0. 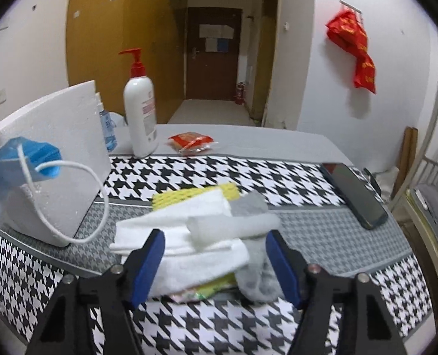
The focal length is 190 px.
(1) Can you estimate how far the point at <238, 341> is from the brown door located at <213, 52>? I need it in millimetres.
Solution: 3848 mm
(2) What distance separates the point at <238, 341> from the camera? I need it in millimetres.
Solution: 107 mm
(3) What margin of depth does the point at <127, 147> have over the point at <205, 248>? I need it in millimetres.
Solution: 214 mm
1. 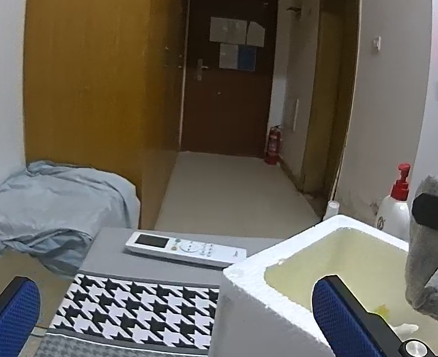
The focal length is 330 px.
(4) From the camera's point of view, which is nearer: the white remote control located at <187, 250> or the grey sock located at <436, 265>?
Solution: the grey sock
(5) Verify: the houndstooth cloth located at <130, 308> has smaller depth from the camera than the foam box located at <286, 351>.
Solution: no
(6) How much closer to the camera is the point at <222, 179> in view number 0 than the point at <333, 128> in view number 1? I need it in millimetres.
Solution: 2419 mm
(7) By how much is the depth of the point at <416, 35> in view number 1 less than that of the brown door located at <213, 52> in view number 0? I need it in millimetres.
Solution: 1667 mm
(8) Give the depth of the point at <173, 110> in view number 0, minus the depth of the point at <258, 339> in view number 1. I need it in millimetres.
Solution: 2508 mm
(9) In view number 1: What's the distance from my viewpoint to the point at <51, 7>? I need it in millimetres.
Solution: 1178 mm
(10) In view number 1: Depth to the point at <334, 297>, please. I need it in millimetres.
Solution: 99 mm
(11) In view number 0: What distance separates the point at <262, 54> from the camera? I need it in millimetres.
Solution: 2125 mm
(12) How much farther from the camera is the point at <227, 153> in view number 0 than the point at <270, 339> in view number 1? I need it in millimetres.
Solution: 158 mm
